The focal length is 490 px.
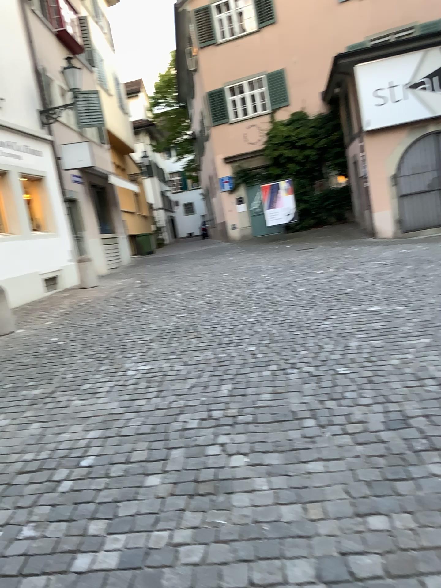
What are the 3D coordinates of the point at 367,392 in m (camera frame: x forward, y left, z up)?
(3.10, -0.94, -0.67)

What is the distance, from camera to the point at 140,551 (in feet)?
6.36

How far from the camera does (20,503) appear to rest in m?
2.38

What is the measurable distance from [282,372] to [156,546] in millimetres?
1951

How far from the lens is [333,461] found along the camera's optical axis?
237 centimetres

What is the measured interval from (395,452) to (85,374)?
278 centimetres

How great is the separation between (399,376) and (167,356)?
83.3 inches

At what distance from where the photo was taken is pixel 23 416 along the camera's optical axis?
3477 mm

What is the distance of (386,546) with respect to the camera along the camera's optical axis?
1.79 metres

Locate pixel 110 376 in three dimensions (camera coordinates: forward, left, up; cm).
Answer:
(413, 92, -75)

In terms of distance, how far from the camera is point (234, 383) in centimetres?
362

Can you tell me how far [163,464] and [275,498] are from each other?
2.24ft

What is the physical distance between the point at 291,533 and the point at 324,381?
1.58 meters

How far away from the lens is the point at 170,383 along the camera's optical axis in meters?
3.79

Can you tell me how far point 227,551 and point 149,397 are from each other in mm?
1768

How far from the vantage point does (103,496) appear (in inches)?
92.6

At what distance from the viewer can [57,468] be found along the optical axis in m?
2.66

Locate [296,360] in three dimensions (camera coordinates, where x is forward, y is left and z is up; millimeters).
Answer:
(3936, -619, -588)
